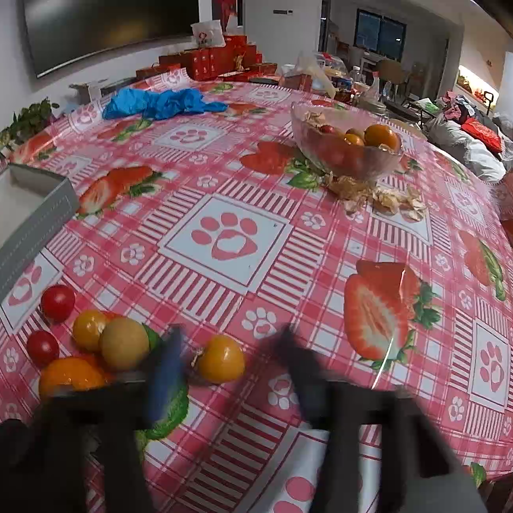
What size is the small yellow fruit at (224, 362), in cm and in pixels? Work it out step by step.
True span ~ 2.2 cm
Opposite edges: (202, 350), (244, 373)
Span in the image = sqrt((244 - 202)**2 + (373 - 350)**2) = 48 px
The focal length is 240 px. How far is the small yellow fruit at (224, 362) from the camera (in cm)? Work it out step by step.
Depth = focal length * true span / span in the image = 240 * 2.2 / 48 = 11.0 cm
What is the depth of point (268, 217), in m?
0.179
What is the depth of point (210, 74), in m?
1.587
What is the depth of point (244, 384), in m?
0.113
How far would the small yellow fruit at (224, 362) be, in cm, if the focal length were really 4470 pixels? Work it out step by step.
Depth = focal length * true span / span in the image = 4470 * 2.2 / 48 = 204.9 cm
